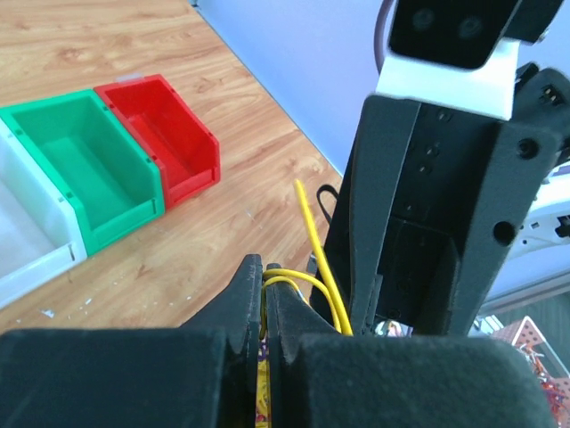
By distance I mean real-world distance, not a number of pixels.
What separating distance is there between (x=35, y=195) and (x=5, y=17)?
1.122ft

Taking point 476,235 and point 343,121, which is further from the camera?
point 343,121

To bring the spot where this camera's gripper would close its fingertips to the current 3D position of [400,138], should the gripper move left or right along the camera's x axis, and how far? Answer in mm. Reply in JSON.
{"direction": "right", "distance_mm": 53}

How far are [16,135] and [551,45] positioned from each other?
0.788m

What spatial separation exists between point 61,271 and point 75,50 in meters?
0.393

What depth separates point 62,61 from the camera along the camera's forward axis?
0.574m

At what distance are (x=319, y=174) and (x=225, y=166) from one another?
233 mm

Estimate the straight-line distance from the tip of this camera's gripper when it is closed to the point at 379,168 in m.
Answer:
0.059

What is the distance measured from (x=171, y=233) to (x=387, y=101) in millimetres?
443

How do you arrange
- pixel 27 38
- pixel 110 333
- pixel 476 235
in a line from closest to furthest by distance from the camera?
pixel 110 333 → pixel 476 235 → pixel 27 38

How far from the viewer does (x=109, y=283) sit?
455 millimetres

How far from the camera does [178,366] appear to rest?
3.2 centimetres

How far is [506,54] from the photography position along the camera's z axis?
16.4 cm

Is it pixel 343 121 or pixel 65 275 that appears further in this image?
pixel 343 121

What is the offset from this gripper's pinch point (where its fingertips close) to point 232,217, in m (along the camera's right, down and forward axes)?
(-0.077, -0.015, 0.474)

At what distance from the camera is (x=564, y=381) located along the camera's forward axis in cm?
83.1

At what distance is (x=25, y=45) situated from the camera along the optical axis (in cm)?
54.9

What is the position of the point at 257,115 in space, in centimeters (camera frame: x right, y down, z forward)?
(-5.8, -20.4, 79.9)

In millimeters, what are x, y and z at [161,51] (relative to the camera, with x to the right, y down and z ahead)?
(-236, -311, 723)

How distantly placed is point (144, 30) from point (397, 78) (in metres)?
0.701

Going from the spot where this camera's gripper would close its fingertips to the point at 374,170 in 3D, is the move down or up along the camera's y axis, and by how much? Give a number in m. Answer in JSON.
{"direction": "up", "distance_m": 0.037}

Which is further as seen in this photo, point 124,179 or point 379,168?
point 124,179

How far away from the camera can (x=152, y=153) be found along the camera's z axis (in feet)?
1.603

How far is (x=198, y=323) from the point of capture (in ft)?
0.273

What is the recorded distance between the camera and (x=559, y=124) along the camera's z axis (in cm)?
20.8

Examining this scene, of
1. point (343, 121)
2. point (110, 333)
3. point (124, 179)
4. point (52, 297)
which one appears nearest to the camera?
point (110, 333)

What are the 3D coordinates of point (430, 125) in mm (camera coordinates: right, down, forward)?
(60, -37, 162)
